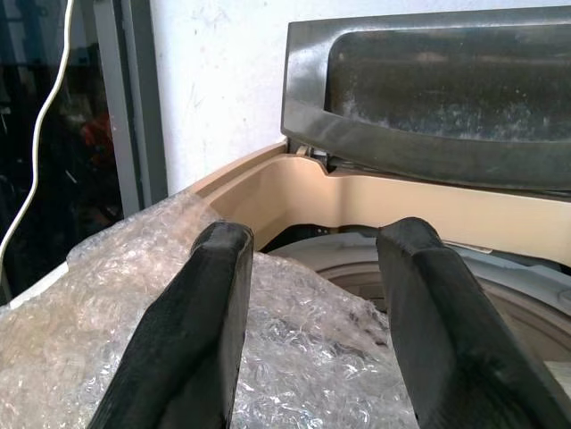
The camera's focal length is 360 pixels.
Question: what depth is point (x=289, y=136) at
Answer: Roughly 17.2 inches.

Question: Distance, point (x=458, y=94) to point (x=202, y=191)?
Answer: Roughly 10.4 inches.

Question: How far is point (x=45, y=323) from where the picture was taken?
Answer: Roughly 6.2 inches.

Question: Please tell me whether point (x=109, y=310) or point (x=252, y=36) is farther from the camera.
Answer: Point (x=252, y=36).

